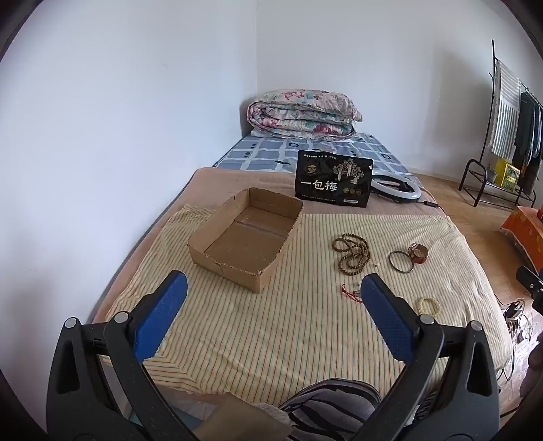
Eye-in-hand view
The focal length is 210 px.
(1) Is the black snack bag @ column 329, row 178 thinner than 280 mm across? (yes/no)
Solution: Yes
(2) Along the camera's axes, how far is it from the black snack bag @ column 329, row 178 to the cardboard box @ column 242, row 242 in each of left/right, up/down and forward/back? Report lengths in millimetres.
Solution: 241 mm to the left, 175 mm down, 136 mm back
